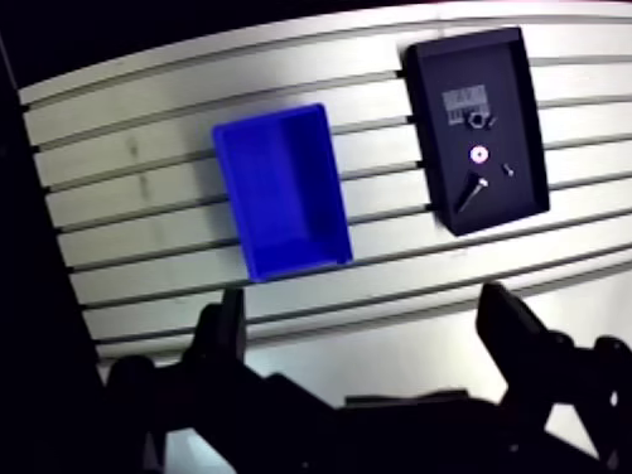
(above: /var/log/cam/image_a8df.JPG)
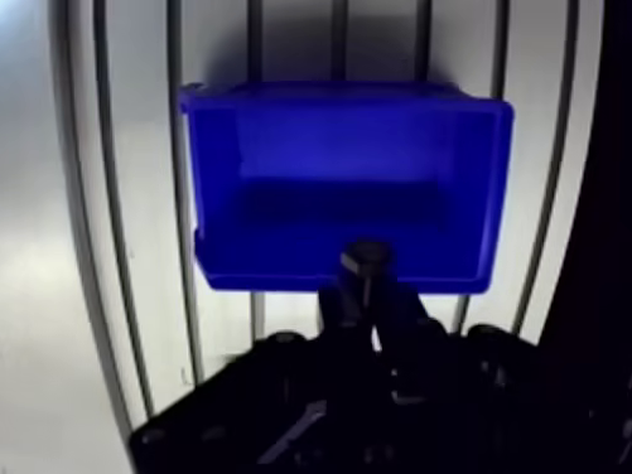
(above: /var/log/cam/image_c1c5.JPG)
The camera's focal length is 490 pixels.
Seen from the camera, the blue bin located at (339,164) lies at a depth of 30 cm.
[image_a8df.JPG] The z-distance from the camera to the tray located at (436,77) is 48 cm.
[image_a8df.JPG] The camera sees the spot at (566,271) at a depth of 57 cm.
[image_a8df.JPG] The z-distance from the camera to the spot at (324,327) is 57 cm.
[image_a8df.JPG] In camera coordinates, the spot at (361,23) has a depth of 47 cm.
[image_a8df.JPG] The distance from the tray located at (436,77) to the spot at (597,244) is 31 cm.
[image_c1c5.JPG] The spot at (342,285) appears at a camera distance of 17 cm.
